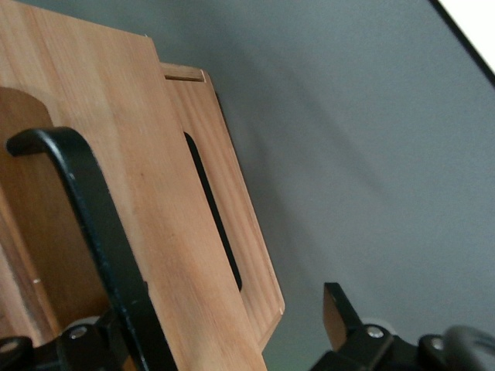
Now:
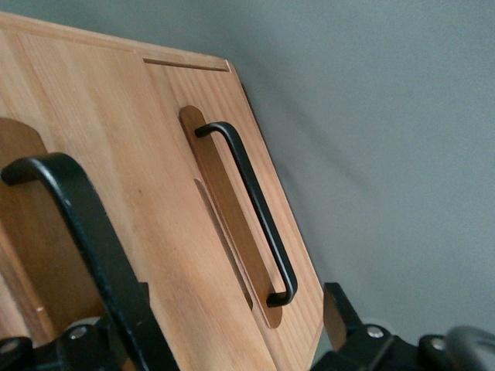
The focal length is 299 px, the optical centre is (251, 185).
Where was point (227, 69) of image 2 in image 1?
[202, 79]
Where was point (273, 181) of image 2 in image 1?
[238, 185]
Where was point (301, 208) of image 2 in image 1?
[265, 212]
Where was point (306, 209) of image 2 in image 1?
[269, 213]
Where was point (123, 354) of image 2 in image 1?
on the gripper
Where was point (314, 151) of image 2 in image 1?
[278, 160]
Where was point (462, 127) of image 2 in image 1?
[409, 148]
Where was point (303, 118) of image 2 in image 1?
[269, 129]
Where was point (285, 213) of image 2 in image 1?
[247, 216]
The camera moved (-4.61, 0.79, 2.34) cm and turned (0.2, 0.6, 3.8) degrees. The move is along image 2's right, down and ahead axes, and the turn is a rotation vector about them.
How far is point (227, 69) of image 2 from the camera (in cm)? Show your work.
Same point in image 1: (202, 79)
Lens distortion: small
With the camera's turn undone = (202, 79) rotated by (-0.2, -0.6, -3.8) degrees = (192, 84)
Shift in x = 192 − 227 = -35 px
Pixels from centre = 192 − 251 = -59 px
Depth = (focal length × move right − pixels from centre × move ahead) ÷ shift = (299 × (-4.61) − (-59) × 2.34) ÷ (-35) = (-1378.39 − (-138.06)) ÷ (-35) = -1240.33 ÷ (-35) = 35.4 cm
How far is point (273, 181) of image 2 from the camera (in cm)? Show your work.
Same point in image 1: (238, 185)
Lens distortion: small
With the camera's turn undone = (238, 185) rotated by (-0.2, -0.6, -3.8) degrees = (235, 187)
Shift in x = 235 − 273 = -38 px
Pixels from centre = 235 − 251 = -16 px
Depth = (focal length × move right − pixels from centre × move ahead) ÷ shift = (299 × (-4.61) − (-16) × 2.34) ÷ (-38) = (-1378.39 − (-37.44)) ÷ (-38) = -1340.95 ÷ (-38) = 35.3 cm
